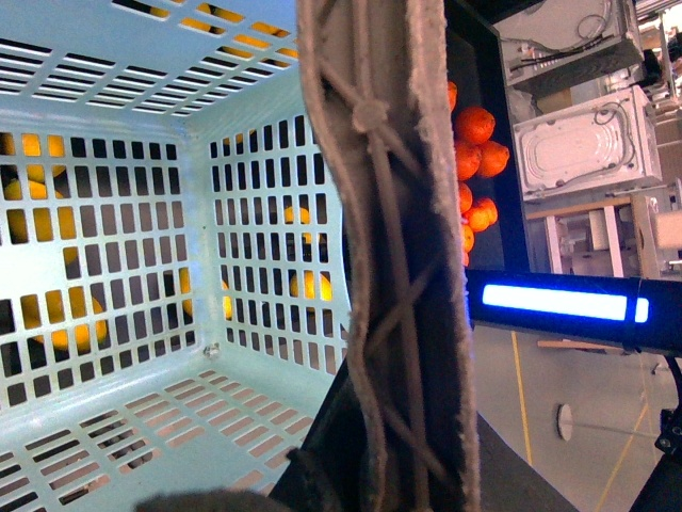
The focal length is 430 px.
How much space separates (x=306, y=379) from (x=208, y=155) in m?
0.193

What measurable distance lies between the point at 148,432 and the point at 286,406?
9.1 centimetres

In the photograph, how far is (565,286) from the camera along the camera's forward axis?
34.3 cm

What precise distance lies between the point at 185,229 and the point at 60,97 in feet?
0.397

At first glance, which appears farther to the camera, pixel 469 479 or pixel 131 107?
pixel 131 107

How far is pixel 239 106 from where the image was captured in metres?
0.297

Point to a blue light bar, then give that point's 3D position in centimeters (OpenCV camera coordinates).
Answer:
(554, 302), at (17.4, 3.3, 34.5)

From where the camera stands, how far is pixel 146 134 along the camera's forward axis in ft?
1.036

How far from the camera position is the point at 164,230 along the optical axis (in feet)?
1.084

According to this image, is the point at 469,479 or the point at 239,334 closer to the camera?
the point at 469,479

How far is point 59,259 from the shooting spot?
11.01 inches

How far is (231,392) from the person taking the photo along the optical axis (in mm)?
322

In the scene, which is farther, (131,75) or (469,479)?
(131,75)

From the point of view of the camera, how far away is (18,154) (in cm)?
26.0

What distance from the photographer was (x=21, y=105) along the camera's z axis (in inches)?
10.04

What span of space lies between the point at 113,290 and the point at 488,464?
308mm

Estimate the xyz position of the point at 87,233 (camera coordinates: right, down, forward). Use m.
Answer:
(-0.174, -0.020, 0.292)

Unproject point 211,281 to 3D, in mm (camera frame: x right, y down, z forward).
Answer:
(-108, 16, 357)
